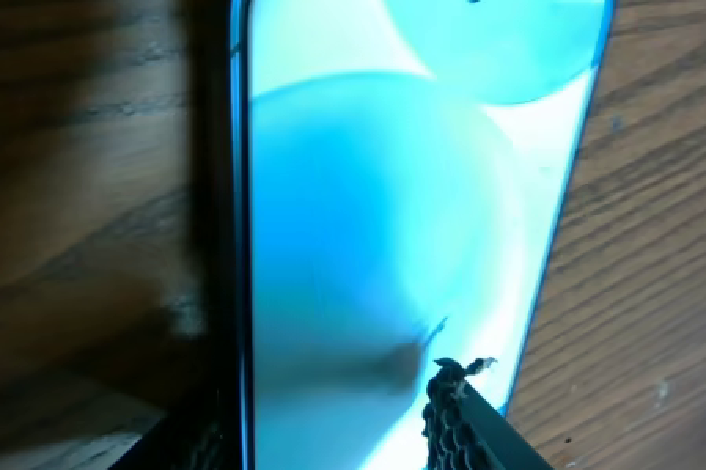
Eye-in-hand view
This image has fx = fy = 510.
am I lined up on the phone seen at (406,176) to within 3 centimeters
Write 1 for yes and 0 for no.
0
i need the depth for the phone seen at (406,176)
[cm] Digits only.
8.3
